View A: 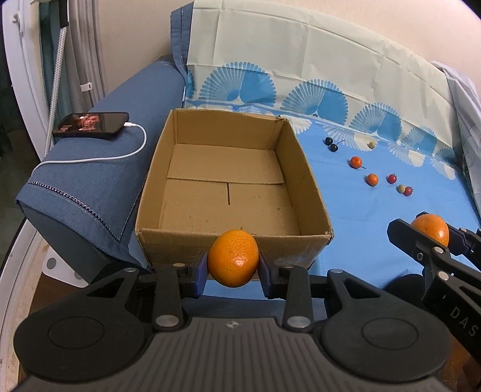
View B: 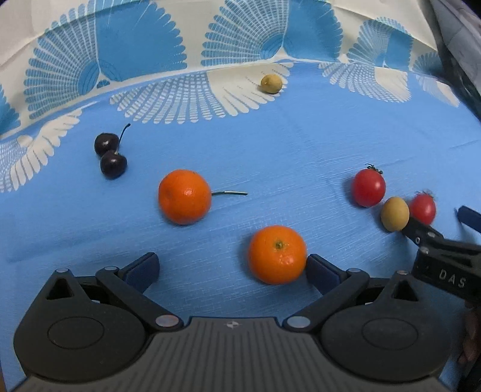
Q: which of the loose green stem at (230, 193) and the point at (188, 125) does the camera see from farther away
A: the point at (188, 125)
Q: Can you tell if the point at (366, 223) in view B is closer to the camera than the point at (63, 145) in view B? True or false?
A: true
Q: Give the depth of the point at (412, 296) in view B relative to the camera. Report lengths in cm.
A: I'd estimate 6.0 centimetres.
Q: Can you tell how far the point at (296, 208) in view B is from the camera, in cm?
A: Maybe 17.0 centimetres.
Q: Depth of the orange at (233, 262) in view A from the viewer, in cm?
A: Close to 13.1 centimetres.
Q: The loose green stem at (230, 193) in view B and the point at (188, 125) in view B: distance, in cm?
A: Around 10.0 centimetres, point to point.
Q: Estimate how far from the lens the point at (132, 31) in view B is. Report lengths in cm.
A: Somewhere near 22.6 centimetres.
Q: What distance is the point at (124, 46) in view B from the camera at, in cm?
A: About 23.8 centimetres from the camera.
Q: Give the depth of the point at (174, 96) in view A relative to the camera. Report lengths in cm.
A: It's 59.4 centimetres away.
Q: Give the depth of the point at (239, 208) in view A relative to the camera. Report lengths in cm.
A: Roughly 45.1 centimetres from the viewpoint.
